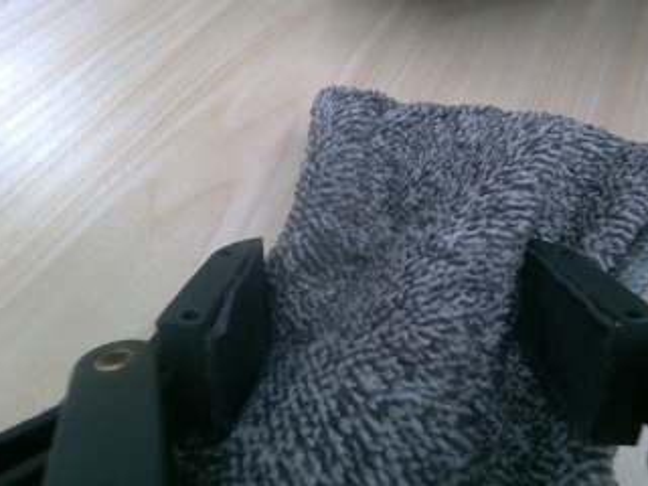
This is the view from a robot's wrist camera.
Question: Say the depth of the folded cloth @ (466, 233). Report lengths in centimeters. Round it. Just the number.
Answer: 8

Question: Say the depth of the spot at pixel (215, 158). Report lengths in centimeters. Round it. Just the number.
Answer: 14

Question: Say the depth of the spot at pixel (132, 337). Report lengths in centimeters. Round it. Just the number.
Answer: 11

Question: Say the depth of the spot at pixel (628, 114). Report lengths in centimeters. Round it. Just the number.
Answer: 15

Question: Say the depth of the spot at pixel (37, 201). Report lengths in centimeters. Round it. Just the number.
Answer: 14

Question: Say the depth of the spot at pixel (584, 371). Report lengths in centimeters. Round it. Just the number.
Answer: 7

